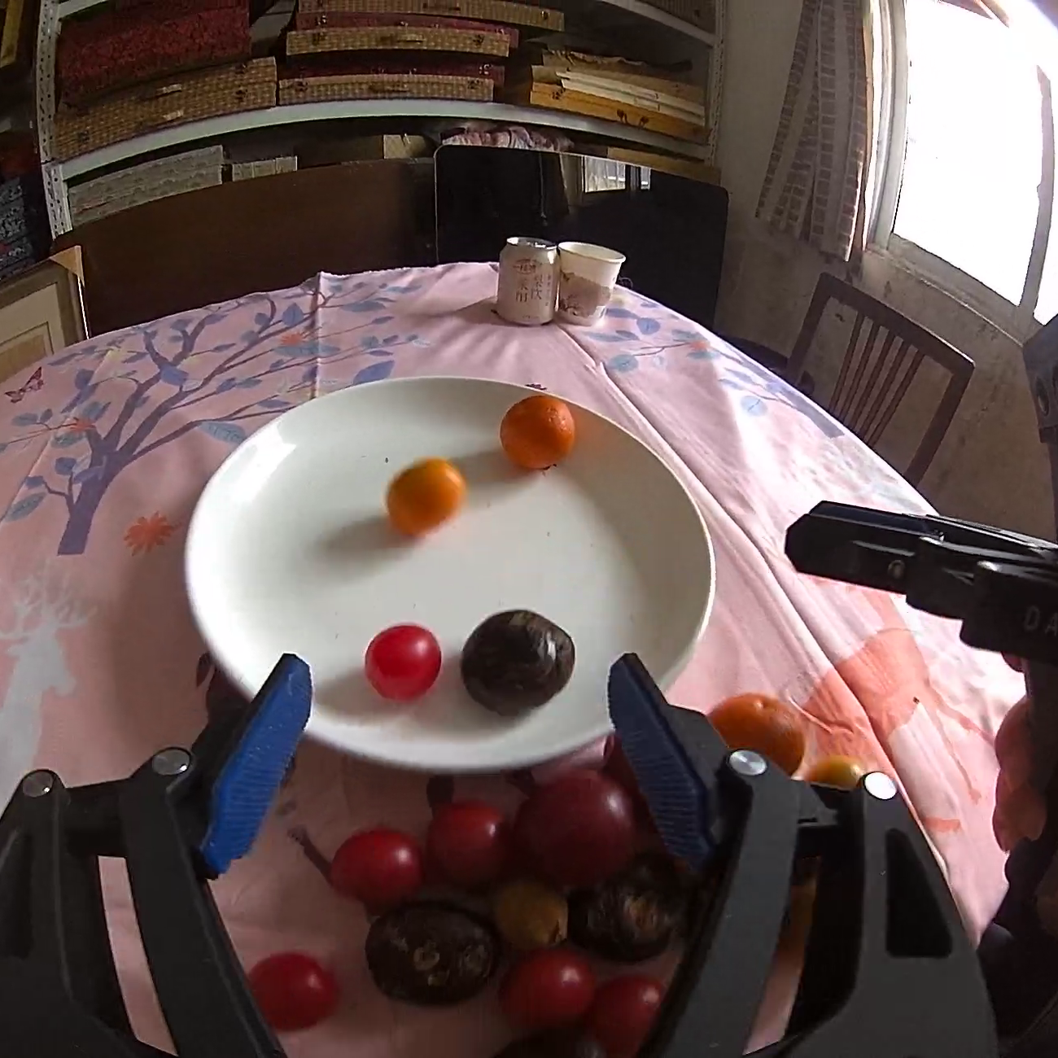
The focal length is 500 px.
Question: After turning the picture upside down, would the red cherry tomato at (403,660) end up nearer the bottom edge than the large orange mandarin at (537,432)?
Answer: no

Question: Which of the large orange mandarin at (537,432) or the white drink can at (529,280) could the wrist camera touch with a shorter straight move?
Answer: the large orange mandarin

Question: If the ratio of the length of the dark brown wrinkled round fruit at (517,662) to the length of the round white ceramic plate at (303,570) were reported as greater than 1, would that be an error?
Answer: yes

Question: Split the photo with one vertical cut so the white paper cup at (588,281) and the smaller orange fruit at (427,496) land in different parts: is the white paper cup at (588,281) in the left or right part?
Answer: right

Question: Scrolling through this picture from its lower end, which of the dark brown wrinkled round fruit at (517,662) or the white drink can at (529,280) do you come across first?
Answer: the dark brown wrinkled round fruit

